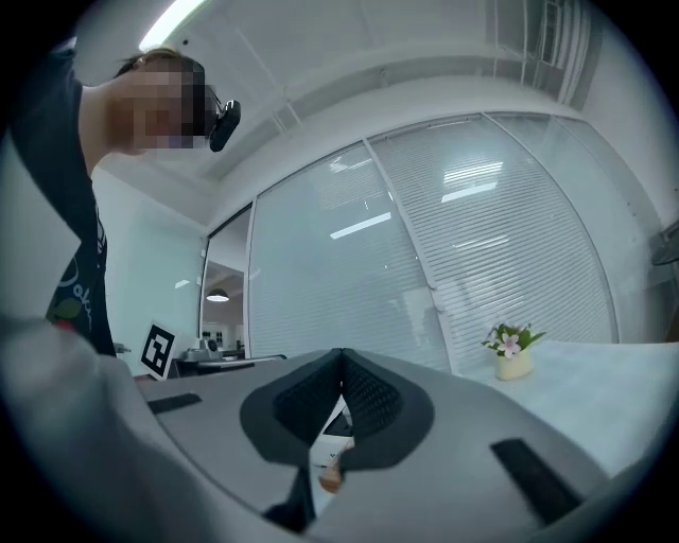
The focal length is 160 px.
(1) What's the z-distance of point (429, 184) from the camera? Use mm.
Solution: 789
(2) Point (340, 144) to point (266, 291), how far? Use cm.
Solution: 131
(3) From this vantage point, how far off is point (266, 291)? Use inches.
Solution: 39
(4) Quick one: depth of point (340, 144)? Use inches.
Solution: 45
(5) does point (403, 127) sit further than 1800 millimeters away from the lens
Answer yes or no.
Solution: no
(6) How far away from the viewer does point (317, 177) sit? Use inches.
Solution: 45
